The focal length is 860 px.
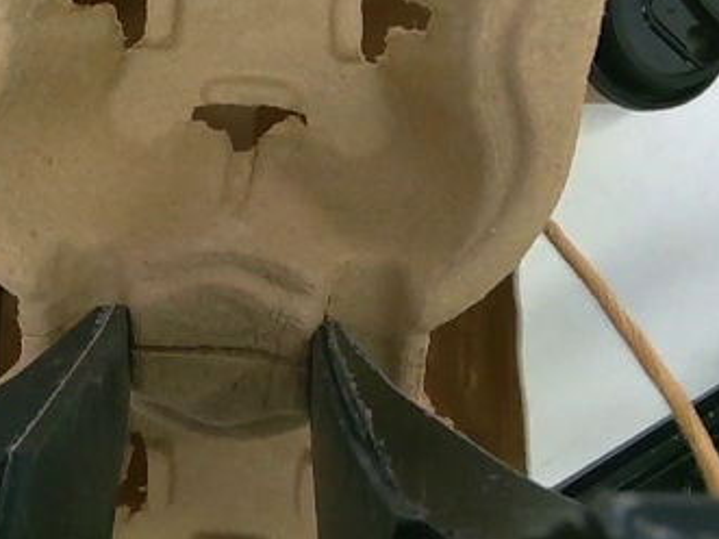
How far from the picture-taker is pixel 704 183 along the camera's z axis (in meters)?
0.549

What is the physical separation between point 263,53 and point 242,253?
4.3 cm

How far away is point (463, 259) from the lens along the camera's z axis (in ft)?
0.452

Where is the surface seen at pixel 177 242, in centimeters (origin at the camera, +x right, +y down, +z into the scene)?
(-3.1, -0.5, 14.3)

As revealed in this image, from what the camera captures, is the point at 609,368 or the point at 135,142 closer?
the point at 135,142

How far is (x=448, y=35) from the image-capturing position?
0.446 feet

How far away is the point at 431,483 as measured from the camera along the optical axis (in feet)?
0.261

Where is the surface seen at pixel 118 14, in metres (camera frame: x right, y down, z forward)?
(-0.046, -0.048, 0.156)

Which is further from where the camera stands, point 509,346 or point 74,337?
point 509,346

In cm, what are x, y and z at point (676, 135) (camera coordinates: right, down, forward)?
(18.9, -8.1, 54.0)

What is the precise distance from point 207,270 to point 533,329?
15.65 inches

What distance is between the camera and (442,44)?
5.42 inches

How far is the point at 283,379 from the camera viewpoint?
14.7 centimetres

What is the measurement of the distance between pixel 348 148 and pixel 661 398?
0.441 metres

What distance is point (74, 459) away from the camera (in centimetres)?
9.9

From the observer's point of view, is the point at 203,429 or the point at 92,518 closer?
the point at 92,518

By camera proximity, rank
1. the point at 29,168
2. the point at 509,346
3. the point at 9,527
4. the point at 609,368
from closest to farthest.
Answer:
1. the point at 9,527
2. the point at 29,168
3. the point at 509,346
4. the point at 609,368

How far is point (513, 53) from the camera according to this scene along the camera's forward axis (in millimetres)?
125

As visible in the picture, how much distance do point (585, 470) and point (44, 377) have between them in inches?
18.73

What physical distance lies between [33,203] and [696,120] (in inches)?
19.08

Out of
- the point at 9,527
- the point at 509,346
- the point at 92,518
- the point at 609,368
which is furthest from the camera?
the point at 609,368

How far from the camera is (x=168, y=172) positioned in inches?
6.17
